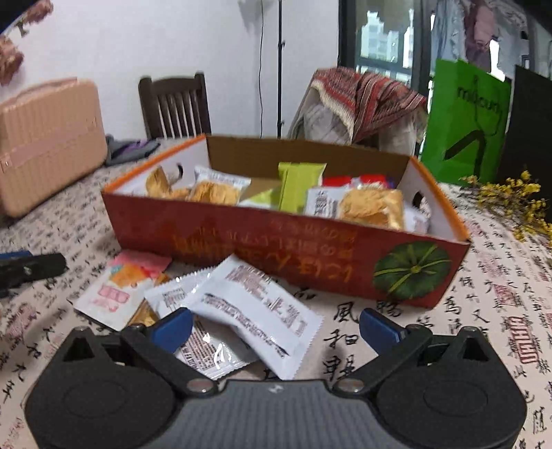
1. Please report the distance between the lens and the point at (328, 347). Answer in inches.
6 inches
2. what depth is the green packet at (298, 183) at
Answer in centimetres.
25 centimetres
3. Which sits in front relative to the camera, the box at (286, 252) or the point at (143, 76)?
The box at (286, 252)
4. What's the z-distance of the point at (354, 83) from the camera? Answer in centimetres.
91 centimetres
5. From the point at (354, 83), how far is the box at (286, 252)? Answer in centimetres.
108 centimetres
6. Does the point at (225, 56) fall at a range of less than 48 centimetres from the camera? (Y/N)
N
